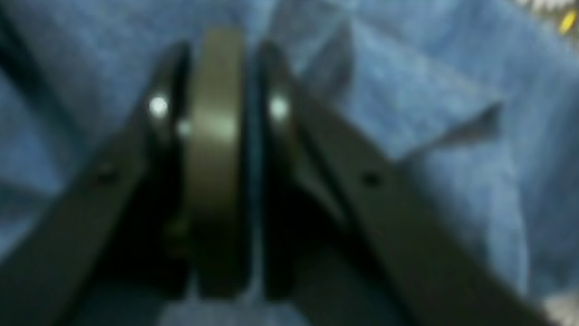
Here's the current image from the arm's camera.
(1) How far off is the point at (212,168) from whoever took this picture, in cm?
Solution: 9 centimeters
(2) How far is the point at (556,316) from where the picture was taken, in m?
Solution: 0.20 meters
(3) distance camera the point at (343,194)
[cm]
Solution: 8 centimeters
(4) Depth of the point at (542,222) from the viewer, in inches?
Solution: 7 inches
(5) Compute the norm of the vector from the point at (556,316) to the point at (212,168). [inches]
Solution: 6 inches
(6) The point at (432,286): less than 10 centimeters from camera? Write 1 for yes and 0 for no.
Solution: 1
